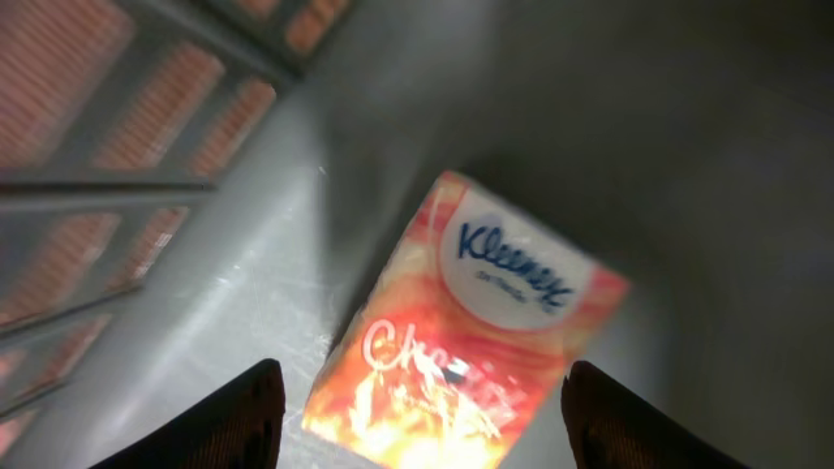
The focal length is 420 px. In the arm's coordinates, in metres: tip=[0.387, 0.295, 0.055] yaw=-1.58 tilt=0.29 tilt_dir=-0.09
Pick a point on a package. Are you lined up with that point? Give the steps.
Package: at (490, 304)
Spot straight below the gripper: (416, 372)
Offset right in the picture ≈ 0.018 m
Offset up in the picture ≈ 0.016 m
Picture right, in the arm's axes = (cos(yaw), sin(yaw)) = (cos(-1.58), sin(-1.58)) = (-0.009, -1.000)
Picture up, in the arm's axes = (-sin(yaw), cos(yaw)) = (1.000, -0.009)
Move = offset right * picture right + offset up * picture up = 0.018 * (-0.009, -1.000) + 0.016 * (1.000, -0.009) = (0.016, -0.018) m
Goal = tip + move = (0.387, 0.295) + (0.016, -0.018) = (0.403, 0.277) m
Distance to move = sqrt(0.016^2 + (-0.018)^2) = 0.024 m
Lined up (within 0.02 m)? 0.024 >= 0.02, so no
